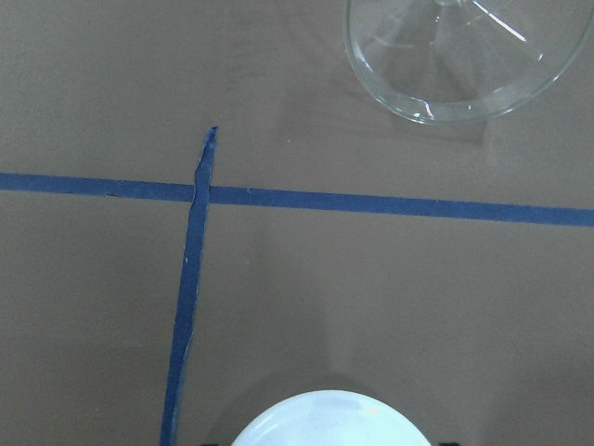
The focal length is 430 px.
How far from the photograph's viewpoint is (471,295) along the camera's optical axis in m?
0.221

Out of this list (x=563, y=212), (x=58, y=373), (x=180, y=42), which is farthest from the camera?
(x=180, y=42)

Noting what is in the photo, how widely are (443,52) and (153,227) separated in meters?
0.195

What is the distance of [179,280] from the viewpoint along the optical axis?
220 mm

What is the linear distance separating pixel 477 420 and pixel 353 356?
6.6 cm

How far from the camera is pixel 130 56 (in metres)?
0.252

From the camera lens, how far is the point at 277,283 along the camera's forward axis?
0.221m

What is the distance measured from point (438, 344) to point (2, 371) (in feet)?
0.701

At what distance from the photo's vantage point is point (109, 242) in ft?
0.736

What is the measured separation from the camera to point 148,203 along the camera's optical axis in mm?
230

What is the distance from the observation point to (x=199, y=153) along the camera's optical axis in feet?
0.779

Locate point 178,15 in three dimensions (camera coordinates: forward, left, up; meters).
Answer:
(0.260, 0.071, 0.127)

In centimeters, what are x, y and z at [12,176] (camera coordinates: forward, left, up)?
(23.2, 15.4, 2.7)

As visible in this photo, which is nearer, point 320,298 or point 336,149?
point 320,298

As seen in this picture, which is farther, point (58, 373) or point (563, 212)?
point (563, 212)

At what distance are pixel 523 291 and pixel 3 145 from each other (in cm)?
29.0

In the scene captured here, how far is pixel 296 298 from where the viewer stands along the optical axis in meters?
0.219

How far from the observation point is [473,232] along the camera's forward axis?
230 millimetres

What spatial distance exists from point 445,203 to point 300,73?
0.111m

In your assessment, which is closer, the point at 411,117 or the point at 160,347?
the point at 160,347

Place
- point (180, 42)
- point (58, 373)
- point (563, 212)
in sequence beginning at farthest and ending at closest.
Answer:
point (180, 42) > point (563, 212) > point (58, 373)

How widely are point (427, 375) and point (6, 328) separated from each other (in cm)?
20.9

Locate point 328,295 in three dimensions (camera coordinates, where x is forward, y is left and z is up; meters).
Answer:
(0.220, -0.016, -0.035)
